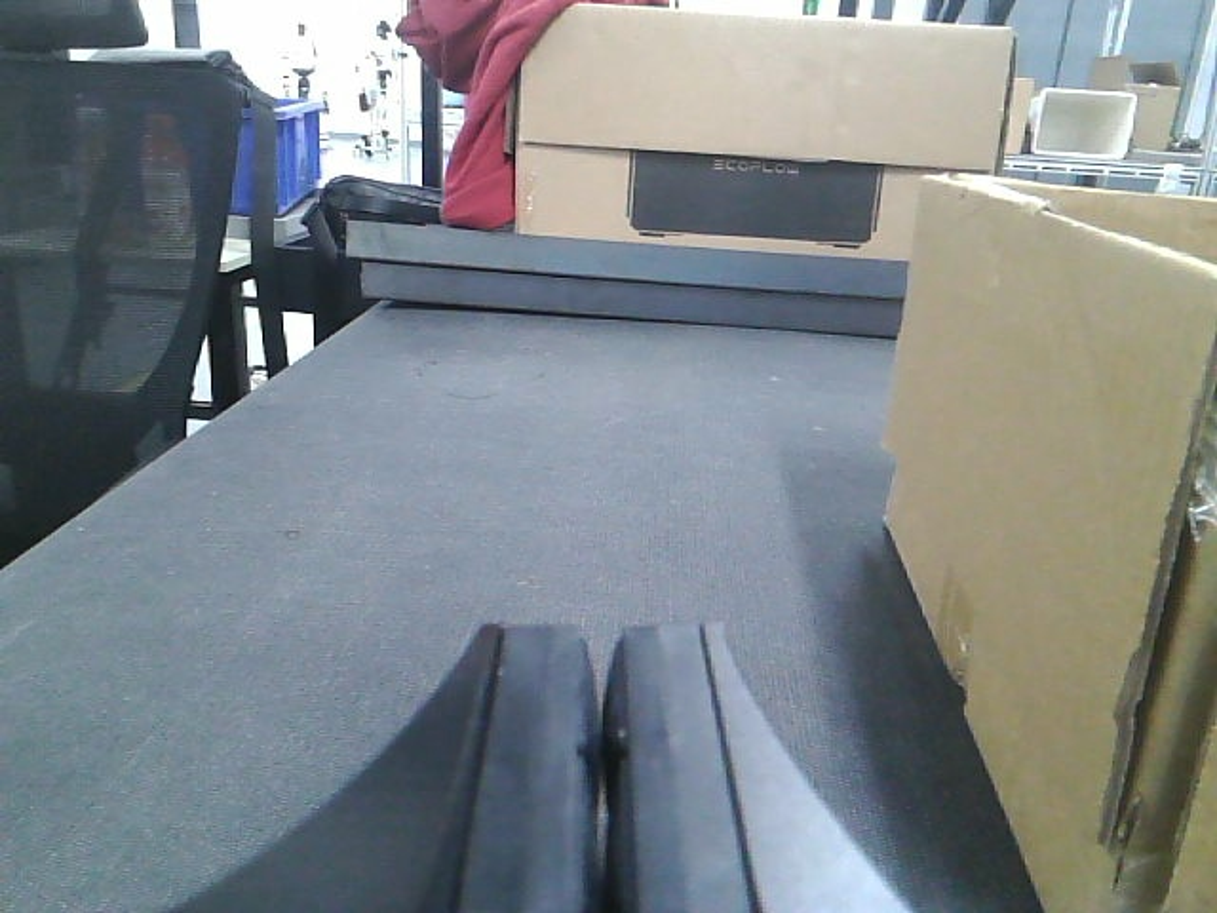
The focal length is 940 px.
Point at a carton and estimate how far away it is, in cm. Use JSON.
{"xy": [674, 128], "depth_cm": 93.7}
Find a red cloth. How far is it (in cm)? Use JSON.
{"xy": [476, 42], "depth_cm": 97.3}
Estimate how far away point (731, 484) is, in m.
0.59
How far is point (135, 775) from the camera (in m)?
0.33
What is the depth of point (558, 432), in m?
0.66
